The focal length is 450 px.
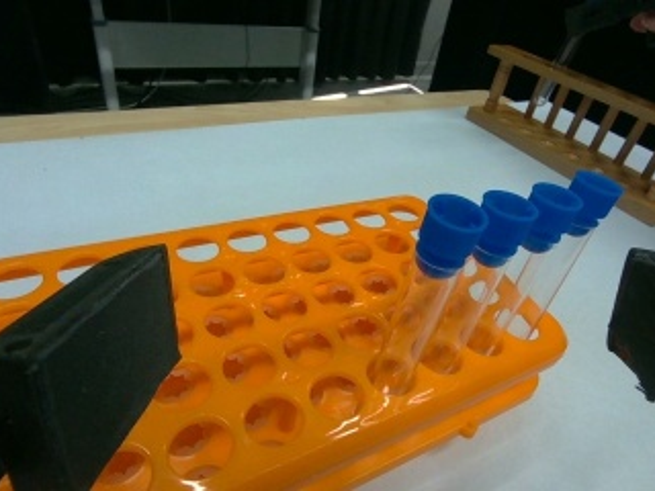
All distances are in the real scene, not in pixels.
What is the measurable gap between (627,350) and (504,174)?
1.218ft

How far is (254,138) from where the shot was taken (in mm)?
406

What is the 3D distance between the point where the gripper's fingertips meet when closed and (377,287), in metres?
0.092

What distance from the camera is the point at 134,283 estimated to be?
0.074m

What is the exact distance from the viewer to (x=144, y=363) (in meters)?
0.077

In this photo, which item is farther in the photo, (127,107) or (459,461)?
(127,107)

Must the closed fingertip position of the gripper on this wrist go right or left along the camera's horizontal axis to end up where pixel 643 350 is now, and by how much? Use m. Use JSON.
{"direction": "right", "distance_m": 0.040}

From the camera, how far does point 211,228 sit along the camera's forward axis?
8.34 inches

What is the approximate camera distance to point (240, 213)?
1.020ft

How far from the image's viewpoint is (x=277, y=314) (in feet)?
0.593

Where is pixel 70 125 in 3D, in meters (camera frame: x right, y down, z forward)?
(-0.237, -0.111, 0.421)

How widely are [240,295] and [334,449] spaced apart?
7.1cm

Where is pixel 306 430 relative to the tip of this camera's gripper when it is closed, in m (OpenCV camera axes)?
(-0.022, 0.050, 0.025)

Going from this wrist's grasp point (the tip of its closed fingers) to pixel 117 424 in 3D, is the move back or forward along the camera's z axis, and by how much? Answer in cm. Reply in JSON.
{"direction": "back", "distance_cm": 4.3}

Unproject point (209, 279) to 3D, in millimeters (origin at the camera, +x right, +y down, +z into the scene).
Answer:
(-49, 14, 190)

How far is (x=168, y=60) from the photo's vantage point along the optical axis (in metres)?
1.621

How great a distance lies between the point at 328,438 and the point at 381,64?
2.694m

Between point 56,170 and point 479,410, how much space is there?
316mm

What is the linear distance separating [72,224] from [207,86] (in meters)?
2.028

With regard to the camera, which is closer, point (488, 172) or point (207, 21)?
point (488, 172)

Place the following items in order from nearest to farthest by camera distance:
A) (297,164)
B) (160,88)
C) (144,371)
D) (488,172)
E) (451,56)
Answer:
(144,371) < (297,164) < (488,172) < (451,56) < (160,88)

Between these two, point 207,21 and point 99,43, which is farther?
point 207,21

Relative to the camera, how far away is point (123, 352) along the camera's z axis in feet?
0.234

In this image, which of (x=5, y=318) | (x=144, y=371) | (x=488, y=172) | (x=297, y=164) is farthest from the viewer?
(x=488, y=172)

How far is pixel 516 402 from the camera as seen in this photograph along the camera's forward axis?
0.195 metres

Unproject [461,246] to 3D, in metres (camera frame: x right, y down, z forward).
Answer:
(0.035, 0.000, 0.114)

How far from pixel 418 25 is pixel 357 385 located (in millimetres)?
2762
